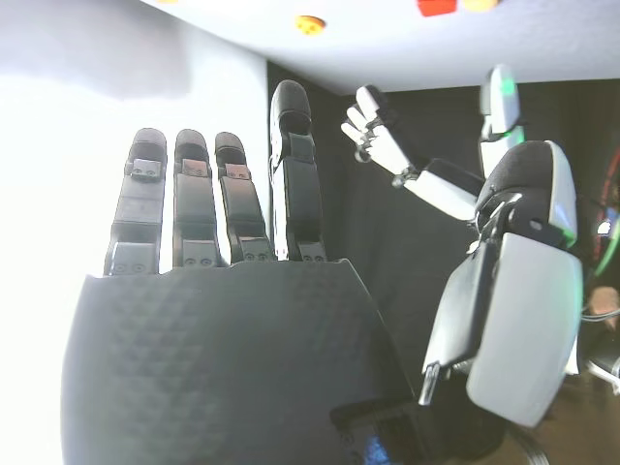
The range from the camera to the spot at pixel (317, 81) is 0.670 m.
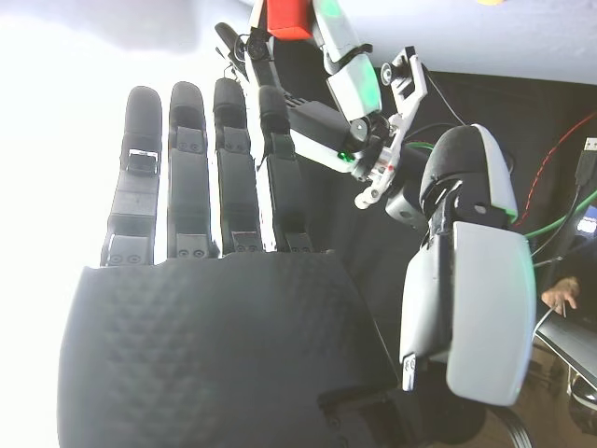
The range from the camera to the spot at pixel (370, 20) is 0.445 m.
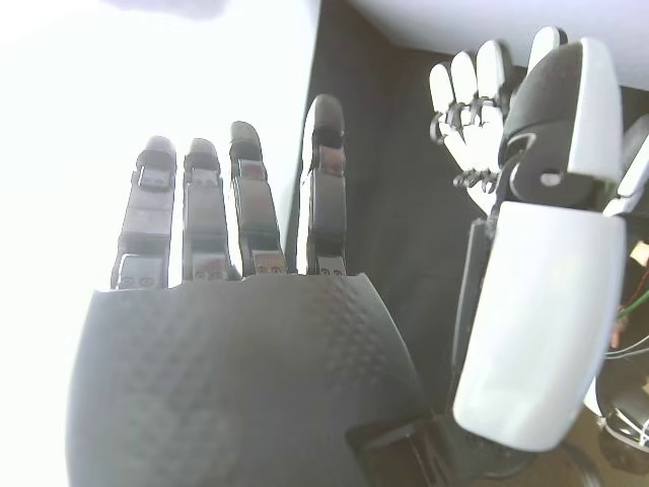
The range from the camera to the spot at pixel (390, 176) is 0.821 m.
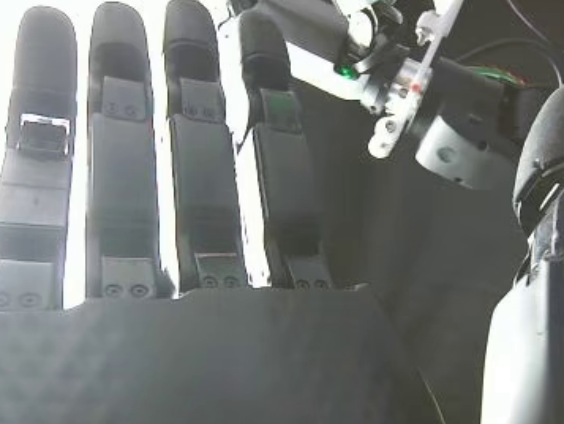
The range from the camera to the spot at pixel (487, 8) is 0.727 m.
